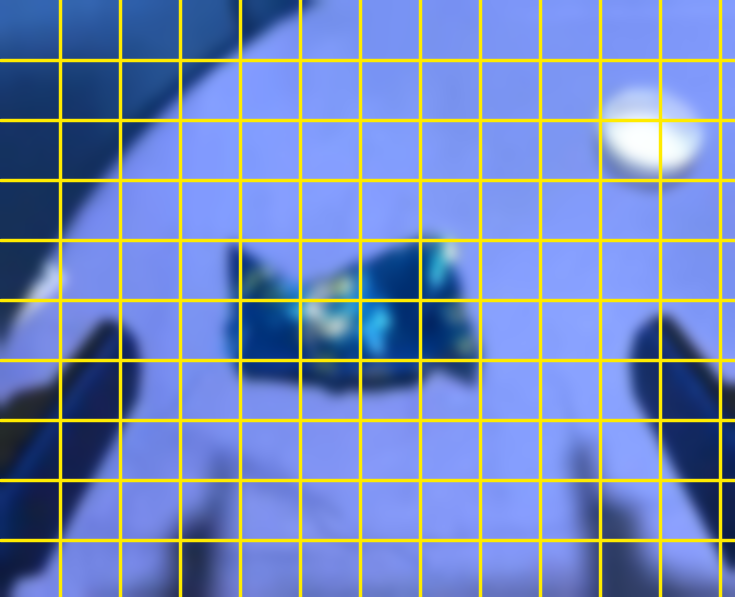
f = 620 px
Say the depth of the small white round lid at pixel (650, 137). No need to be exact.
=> 20 cm
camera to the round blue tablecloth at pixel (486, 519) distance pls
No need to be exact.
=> 16 cm
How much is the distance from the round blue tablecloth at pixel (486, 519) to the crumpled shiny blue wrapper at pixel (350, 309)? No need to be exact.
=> 7 cm
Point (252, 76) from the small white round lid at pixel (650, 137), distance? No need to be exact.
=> 17 cm
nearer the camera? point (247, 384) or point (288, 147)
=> Point (247, 384)
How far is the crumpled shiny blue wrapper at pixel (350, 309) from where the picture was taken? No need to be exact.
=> 17 cm
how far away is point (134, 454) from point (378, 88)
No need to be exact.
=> 17 cm
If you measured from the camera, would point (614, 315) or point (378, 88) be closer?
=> Point (614, 315)
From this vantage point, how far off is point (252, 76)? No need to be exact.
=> 26 cm
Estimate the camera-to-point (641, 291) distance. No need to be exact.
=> 19 cm
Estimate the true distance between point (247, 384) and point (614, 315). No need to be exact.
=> 12 cm
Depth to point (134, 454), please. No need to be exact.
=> 18 cm
